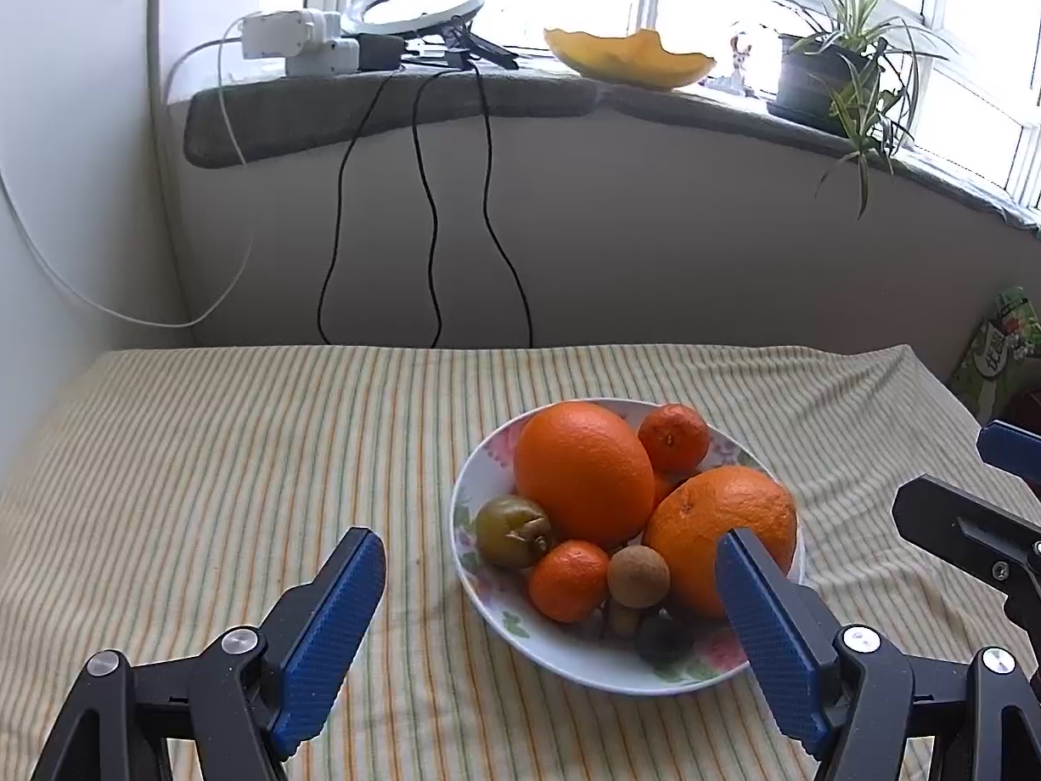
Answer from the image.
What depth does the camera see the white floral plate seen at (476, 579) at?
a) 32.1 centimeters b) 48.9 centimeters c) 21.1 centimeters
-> c)
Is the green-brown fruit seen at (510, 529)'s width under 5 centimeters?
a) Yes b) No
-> a)
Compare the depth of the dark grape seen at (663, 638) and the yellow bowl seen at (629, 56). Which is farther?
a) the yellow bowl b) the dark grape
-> a)
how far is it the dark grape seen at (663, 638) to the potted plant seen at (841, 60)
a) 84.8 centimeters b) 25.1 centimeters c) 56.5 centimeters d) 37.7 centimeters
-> c)
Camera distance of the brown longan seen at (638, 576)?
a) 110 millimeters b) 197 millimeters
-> b)
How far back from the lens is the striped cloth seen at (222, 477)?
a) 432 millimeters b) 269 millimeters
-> b)
